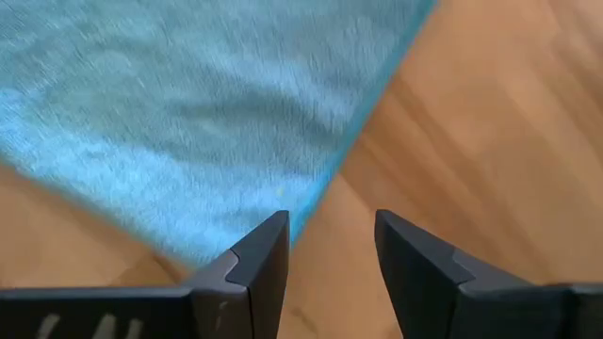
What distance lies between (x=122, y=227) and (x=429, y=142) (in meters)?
0.157

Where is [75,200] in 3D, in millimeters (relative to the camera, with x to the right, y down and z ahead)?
(-115, 15, 152)

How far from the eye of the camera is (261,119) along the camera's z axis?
0.494 feet

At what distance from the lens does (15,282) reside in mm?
152

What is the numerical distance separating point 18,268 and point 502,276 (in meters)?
0.208

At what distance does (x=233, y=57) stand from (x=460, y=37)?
0.368 ft

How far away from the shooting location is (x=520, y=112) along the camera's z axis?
0.147 meters

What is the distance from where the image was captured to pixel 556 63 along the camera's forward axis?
0.147 metres

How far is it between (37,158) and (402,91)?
187 mm

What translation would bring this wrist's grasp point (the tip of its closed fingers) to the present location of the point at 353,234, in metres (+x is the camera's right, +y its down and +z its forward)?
(0.014, 0.013, 0.039)

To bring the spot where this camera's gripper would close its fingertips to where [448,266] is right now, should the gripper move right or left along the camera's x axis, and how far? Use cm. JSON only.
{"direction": "right", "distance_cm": 2.1}

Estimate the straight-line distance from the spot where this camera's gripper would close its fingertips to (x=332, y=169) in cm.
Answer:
4.4

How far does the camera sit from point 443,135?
14.8 centimetres

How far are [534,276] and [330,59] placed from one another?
0.145 meters

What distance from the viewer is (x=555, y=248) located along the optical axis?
146 millimetres

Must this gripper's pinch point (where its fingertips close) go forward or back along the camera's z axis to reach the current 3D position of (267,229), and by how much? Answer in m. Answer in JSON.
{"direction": "back", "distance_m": 0.022}

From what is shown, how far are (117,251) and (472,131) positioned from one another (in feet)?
0.608

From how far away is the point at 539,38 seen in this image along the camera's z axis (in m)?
0.147

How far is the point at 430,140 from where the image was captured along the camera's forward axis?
14.8cm

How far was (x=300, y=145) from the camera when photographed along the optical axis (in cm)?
15.0

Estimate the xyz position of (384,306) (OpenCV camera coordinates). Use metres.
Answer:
(0.040, 0.066, 0.148)

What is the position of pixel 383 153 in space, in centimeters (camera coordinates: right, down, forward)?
(3.9, -0.9, 14.9)
